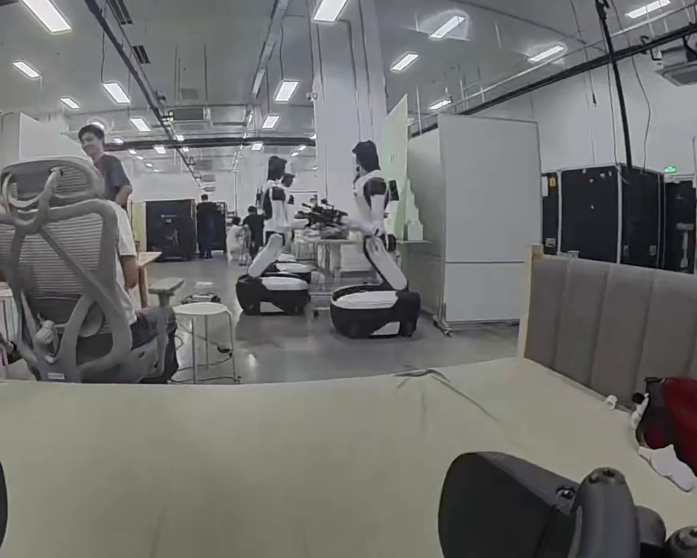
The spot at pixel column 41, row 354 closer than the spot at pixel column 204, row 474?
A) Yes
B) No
B
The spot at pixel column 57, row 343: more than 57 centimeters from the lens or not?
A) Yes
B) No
A
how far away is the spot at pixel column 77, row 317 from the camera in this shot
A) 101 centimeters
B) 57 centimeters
A
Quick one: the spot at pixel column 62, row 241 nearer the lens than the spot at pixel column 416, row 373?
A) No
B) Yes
B
